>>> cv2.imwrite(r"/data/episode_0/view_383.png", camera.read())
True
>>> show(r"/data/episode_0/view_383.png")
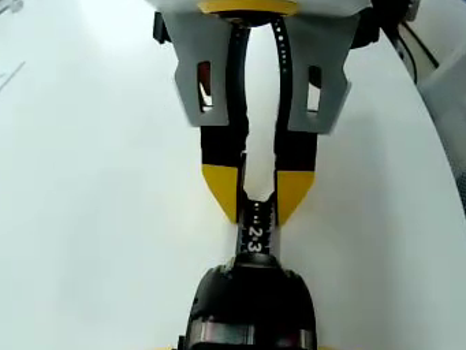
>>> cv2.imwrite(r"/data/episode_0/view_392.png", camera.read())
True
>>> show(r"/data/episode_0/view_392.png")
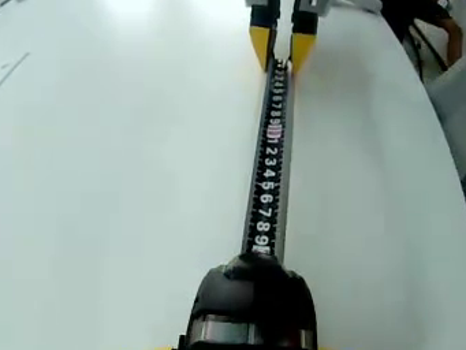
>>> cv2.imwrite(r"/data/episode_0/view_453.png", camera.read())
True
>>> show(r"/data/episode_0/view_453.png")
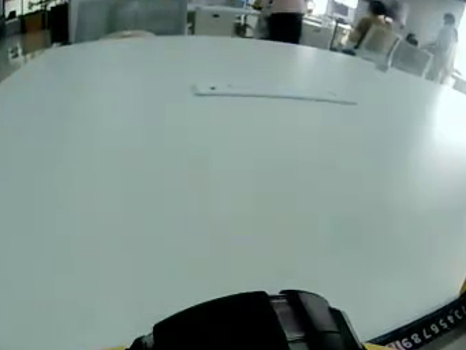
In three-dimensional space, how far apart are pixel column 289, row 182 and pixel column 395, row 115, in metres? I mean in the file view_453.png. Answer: 0.383
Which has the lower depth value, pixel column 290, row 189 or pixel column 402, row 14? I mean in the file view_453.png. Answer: pixel column 290, row 189
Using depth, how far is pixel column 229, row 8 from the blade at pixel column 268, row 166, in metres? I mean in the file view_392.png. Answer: 0.320
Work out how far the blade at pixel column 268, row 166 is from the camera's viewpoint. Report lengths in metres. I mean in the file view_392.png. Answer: 0.210
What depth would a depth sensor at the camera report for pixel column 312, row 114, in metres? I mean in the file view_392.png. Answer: 0.254
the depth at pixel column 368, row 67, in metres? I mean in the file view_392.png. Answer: 0.308
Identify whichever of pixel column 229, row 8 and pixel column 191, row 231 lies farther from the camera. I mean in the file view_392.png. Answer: pixel column 229, row 8
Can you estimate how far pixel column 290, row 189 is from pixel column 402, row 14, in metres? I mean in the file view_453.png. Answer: 5.870
